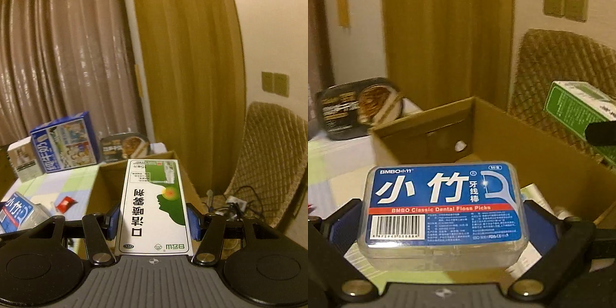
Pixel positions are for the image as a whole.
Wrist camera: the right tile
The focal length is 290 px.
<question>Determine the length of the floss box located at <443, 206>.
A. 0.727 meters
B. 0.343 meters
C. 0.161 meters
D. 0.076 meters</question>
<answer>D</answer>
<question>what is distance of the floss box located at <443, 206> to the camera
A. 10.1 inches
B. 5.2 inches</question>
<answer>B</answer>
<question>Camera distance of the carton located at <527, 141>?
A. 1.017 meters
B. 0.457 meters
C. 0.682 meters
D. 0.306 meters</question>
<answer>B</answer>
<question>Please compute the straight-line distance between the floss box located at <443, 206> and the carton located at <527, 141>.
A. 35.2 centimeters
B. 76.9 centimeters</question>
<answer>A</answer>
